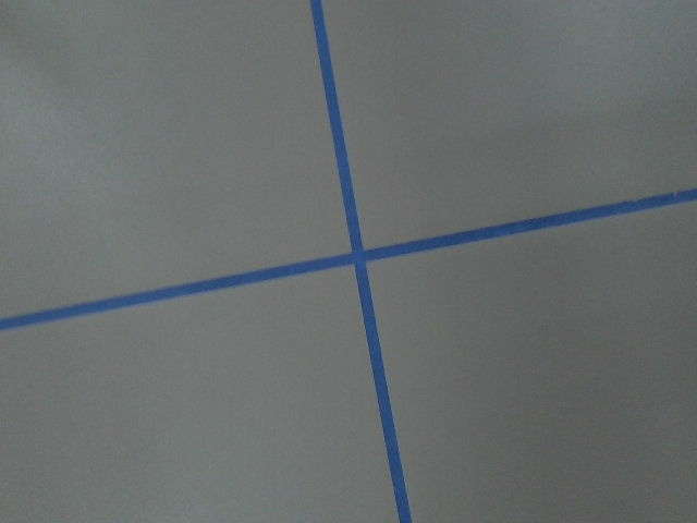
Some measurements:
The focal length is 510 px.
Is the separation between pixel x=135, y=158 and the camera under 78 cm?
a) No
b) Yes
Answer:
b) Yes
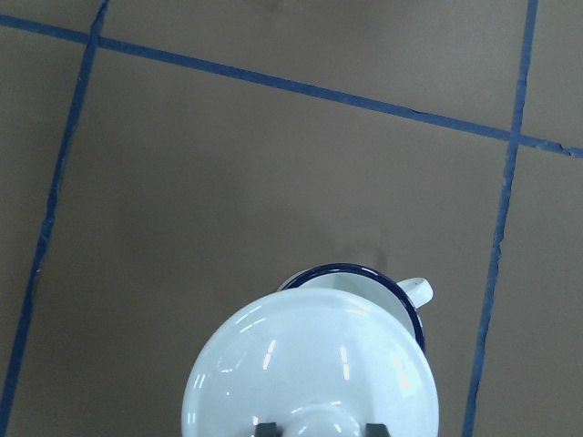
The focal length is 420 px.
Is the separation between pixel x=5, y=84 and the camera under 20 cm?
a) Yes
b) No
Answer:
b) No
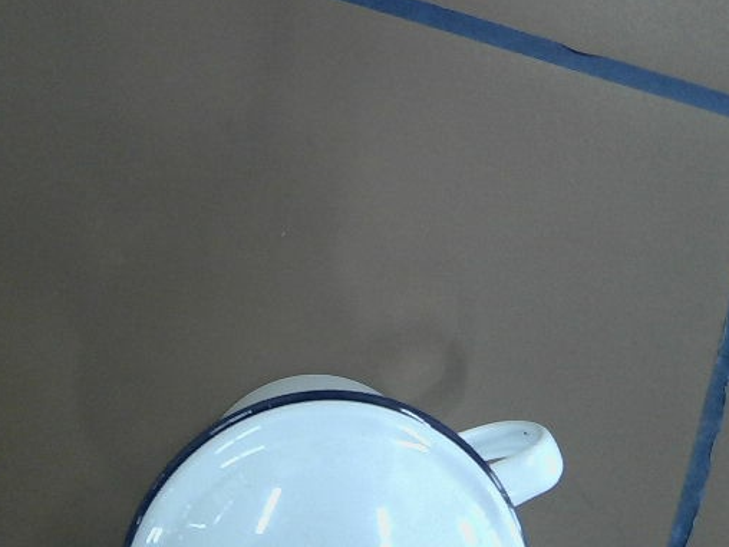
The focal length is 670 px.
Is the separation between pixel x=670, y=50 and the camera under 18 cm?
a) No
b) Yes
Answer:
a) No
